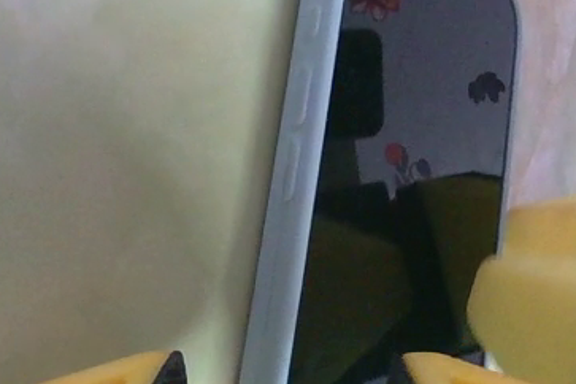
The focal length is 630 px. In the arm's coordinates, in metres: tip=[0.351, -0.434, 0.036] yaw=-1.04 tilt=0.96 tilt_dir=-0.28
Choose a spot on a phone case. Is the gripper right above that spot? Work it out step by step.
Phone case: at (297, 134)
Going straight down, the gripper lands at: (211, 326)
Gap right in the image ~ 0.012 m
Gap up in the image ~ 0.034 m
Image right, in the arm's axes = (cos(yaw), sin(yaw)) = (cos(-1.04), sin(-1.04)) = (0.506, -0.862)
Image up, in the arm's axes = (-sin(yaw), cos(yaw)) = (0.862, 0.506)
Move = gap right * image right + gap up * image up = 0.012 * (0.506, -0.862) + 0.034 * (0.862, 0.506) = (0.035, 0.007) m
New position = tip + move = (0.351, -0.434) + (0.035, 0.007) = (0.386, -0.427) m
Length of the move = sqrt(0.035**2 + 0.007**2) = 0.036 m
Lined up (within 0.02 m)? 0.036 >= 0.02, so no
